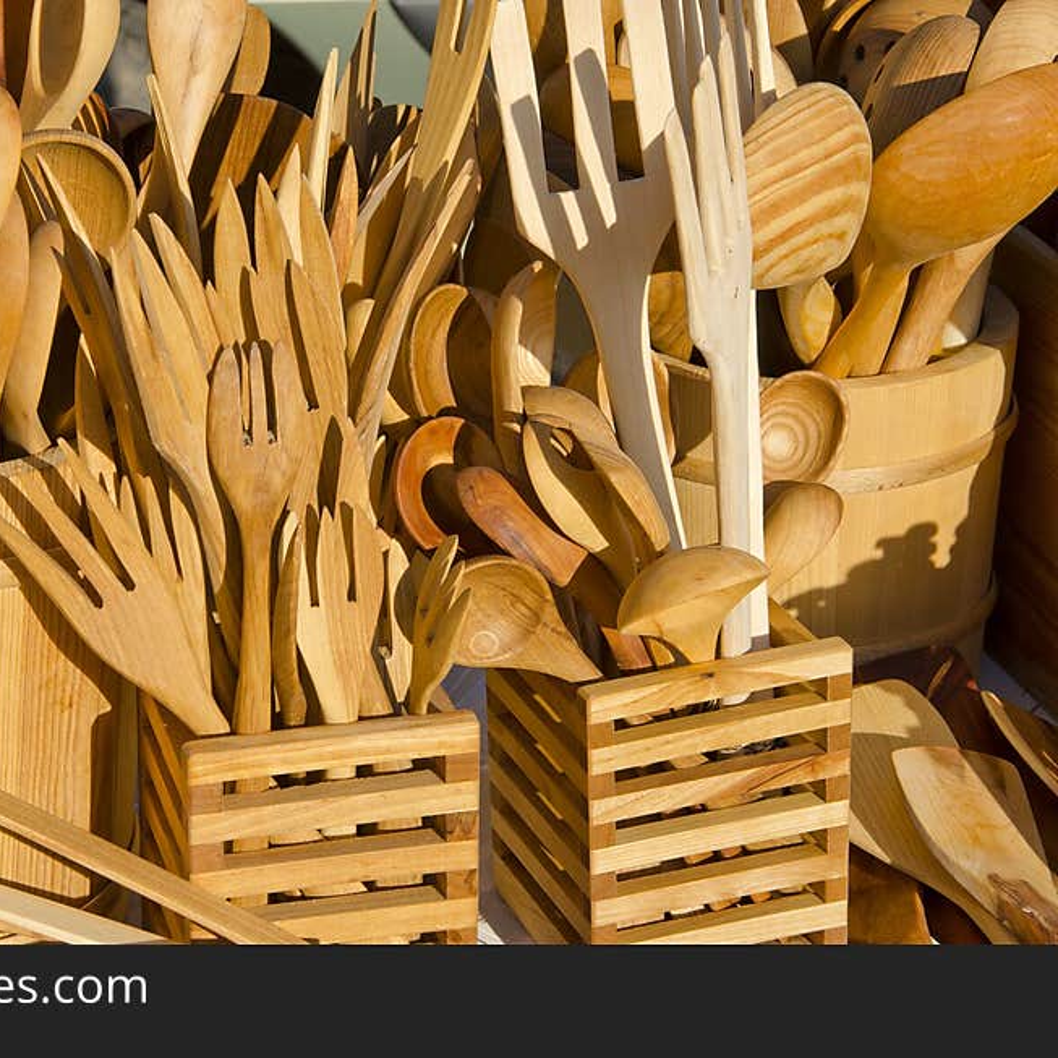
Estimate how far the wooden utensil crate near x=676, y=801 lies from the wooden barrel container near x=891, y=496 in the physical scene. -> 26 cm
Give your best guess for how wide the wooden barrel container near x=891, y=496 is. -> 19 cm
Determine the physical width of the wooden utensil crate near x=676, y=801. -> 11 cm
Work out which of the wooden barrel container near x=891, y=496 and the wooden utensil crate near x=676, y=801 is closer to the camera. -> the wooden utensil crate
